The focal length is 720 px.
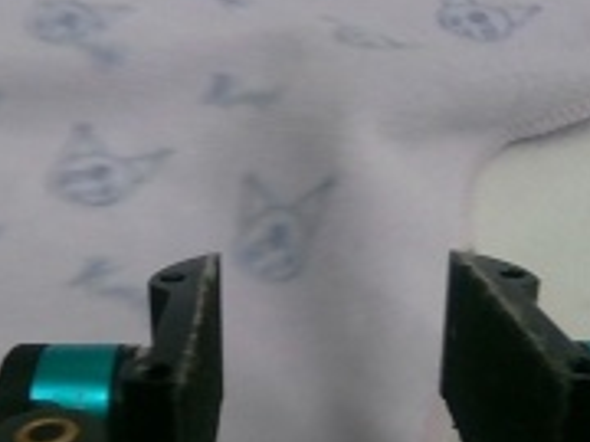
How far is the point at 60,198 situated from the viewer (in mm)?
173

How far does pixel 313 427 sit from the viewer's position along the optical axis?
0.441 ft

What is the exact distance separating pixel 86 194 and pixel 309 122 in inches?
2.35

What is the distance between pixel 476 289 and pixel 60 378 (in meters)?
0.05

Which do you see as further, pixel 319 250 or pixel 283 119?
pixel 283 119

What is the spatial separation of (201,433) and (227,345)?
0.212 ft

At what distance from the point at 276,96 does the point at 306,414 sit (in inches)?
3.64

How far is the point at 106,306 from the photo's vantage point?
15.2 cm

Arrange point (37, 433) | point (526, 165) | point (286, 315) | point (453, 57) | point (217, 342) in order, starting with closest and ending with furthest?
point (37, 433) < point (217, 342) < point (286, 315) < point (526, 165) < point (453, 57)

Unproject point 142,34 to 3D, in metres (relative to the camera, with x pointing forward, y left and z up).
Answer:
(0.214, 0.045, 0.055)

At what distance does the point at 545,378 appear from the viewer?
7.3 centimetres

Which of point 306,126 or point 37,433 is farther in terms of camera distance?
point 306,126

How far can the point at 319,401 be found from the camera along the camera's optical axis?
0.453 feet

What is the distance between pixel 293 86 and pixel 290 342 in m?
0.08

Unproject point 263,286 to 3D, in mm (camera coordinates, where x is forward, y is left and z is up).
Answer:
(156, 7, -15)

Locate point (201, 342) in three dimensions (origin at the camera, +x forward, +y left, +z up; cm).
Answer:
(8.4, 1.1, -1.5)

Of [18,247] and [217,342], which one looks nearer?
[217,342]

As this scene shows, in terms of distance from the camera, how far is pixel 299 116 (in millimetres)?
190

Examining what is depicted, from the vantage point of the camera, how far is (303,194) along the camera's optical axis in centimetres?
17.3

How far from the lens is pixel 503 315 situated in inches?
3.32

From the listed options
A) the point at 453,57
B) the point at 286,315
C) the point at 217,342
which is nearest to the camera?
the point at 217,342

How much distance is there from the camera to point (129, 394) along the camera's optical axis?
71 millimetres

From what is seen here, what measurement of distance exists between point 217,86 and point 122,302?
0.240 feet
